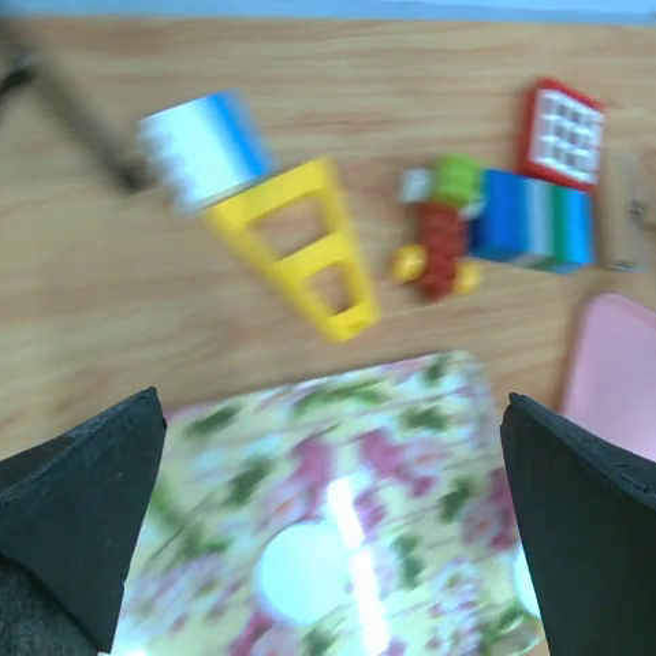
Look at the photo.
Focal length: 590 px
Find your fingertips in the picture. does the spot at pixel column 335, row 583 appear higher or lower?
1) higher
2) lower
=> 2) lower
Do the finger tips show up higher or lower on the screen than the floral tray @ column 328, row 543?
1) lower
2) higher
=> 2) higher
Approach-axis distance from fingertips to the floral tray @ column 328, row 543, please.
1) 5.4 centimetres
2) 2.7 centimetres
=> 1) 5.4 centimetres
